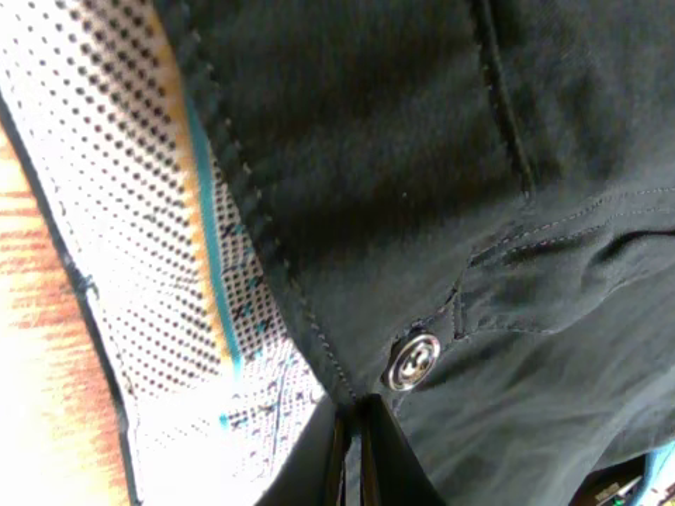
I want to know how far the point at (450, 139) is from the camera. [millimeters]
92mm
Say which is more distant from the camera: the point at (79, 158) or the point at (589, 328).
The point at (589, 328)
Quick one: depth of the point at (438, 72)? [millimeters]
85mm
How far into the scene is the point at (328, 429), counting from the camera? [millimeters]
75mm
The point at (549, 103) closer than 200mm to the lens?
Yes
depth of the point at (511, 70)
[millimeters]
93mm
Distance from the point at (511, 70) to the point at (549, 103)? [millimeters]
15mm
